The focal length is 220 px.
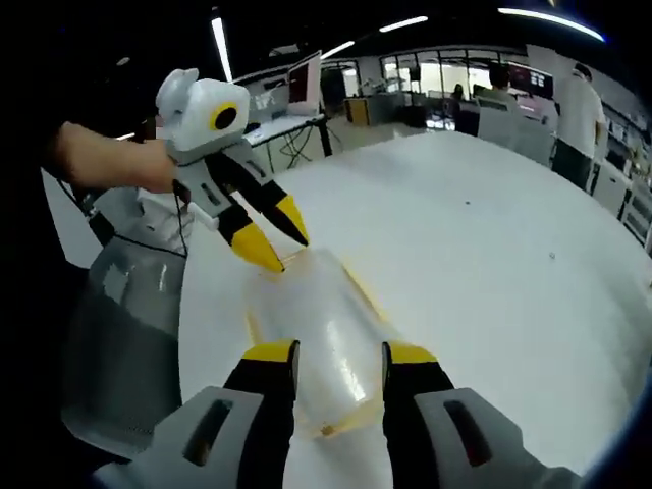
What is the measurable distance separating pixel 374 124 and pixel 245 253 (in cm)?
500.4

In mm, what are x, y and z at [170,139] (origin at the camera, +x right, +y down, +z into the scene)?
(-136, -90, 124)

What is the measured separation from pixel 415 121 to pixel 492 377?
4.971 m

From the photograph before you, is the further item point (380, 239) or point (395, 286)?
point (380, 239)

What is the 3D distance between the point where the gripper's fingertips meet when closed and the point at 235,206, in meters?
0.134

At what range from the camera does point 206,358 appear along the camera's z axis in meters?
0.226

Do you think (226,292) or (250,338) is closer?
(250,338)

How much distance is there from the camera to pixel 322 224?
402 mm

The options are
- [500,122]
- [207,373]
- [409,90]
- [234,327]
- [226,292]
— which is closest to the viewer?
[207,373]

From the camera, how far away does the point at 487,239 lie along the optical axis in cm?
29.7

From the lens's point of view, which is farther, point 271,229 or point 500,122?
point 500,122

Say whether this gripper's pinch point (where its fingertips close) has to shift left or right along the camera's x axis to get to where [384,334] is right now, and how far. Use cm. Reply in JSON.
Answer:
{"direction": "right", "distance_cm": 4.4}

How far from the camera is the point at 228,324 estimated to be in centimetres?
26.5

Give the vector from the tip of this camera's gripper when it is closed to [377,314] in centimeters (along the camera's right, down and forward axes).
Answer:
(4.0, 2.3, 11.6)

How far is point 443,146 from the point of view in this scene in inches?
26.45

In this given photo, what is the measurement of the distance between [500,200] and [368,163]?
1.264ft

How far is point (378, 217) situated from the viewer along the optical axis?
388 millimetres

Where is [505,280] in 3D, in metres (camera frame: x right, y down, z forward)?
(0.243, 0.046, 0.233)

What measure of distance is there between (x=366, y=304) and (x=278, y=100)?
565.7cm

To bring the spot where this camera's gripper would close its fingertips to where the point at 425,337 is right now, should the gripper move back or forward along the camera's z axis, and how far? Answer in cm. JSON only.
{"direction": "forward", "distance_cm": 8.2}

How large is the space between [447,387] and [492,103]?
97.29 inches

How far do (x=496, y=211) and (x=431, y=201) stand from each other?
0.480 ft

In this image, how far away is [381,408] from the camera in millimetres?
160

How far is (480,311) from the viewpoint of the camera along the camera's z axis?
8.43 inches

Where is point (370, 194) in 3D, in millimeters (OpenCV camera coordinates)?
(79, -118, 460)

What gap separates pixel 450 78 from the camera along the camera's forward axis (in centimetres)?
320.3

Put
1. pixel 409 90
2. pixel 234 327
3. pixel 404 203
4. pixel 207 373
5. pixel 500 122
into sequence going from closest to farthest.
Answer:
pixel 207 373 → pixel 234 327 → pixel 404 203 → pixel 500 122 → pixel 409 90
